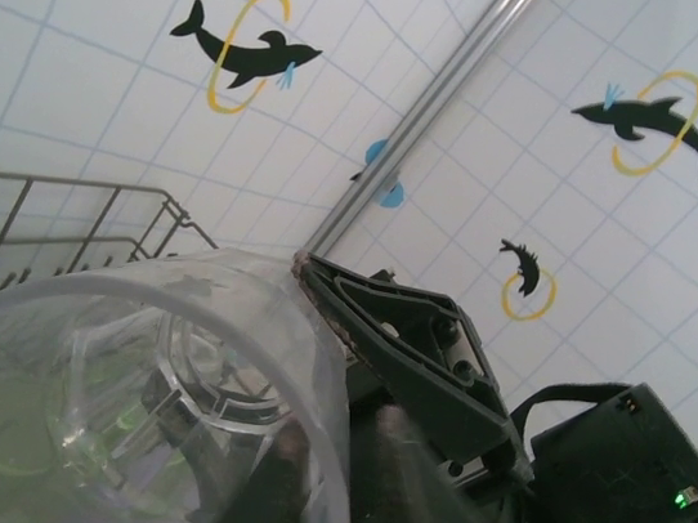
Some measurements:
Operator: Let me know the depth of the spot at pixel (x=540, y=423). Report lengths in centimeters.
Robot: It's about 70.1 centimeters away.
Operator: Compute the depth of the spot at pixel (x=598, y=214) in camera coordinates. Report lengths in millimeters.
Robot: Approximately 671 millimeters.
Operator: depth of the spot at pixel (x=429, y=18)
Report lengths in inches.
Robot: Approximately 25.0 inches.
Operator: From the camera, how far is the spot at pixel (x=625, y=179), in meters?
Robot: Depth: 0.657 meters.
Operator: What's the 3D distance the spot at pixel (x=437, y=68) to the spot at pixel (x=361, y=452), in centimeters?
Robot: Close to 66.4 centimeters.
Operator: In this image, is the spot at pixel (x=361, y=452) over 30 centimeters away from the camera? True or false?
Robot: false
